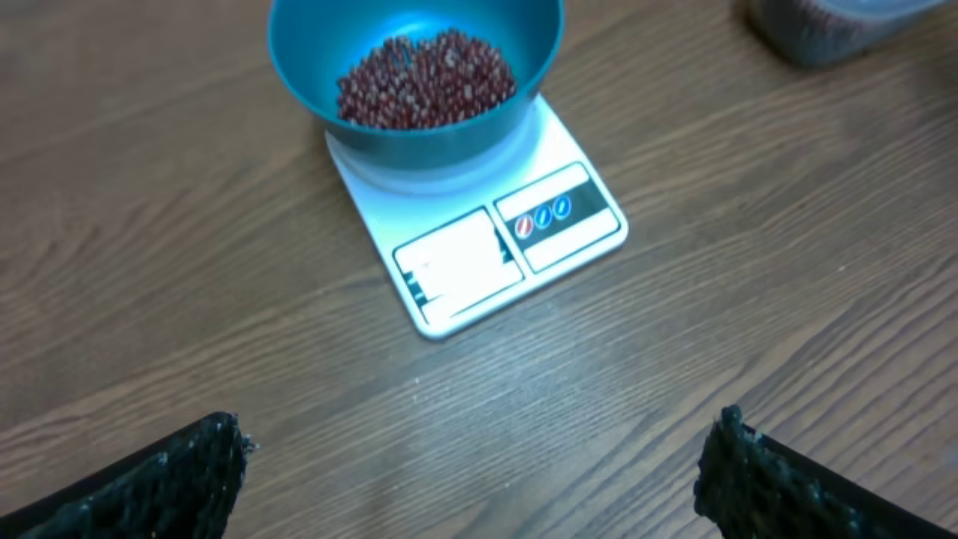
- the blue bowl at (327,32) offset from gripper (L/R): left: 4 inches
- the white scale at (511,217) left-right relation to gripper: right
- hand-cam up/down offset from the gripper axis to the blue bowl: up: 3 inches
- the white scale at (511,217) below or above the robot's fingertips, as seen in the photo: above
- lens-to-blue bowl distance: 13 inches
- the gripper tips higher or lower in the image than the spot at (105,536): higher
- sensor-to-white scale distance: 12 inches
